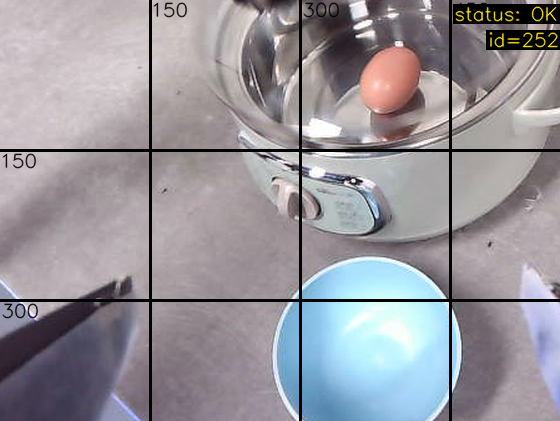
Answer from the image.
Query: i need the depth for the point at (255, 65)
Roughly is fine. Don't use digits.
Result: Forty-three centimetres
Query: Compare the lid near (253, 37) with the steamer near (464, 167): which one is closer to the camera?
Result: The steamer
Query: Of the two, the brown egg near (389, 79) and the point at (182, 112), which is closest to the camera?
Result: The brown egg near (389, 79)
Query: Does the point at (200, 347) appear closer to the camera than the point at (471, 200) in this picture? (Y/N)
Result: N
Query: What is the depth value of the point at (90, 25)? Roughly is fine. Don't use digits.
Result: Seventy-one centimetres
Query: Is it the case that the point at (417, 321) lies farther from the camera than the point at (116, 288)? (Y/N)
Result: Y
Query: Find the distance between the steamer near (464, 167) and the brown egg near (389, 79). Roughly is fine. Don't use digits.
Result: Eleven centimetres
